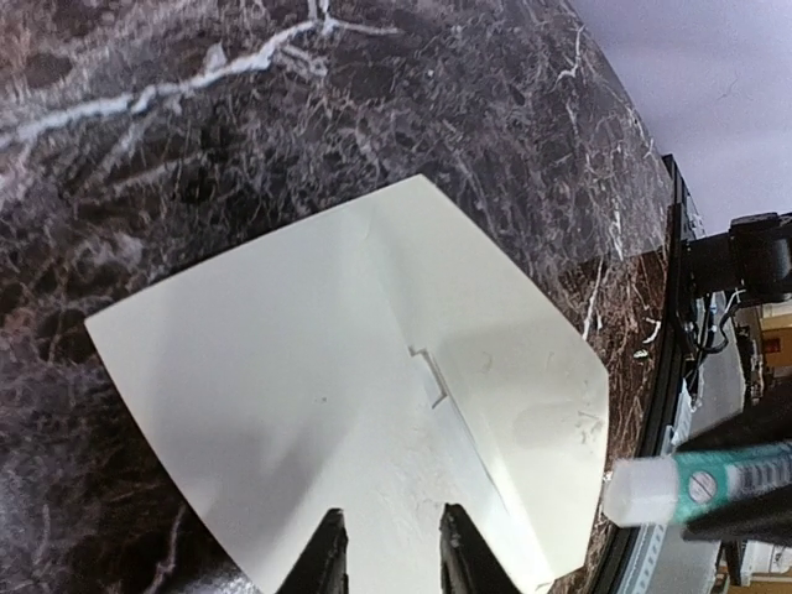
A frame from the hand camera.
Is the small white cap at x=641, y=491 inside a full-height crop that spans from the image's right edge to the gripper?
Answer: yes
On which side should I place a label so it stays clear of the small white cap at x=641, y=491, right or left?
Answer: left
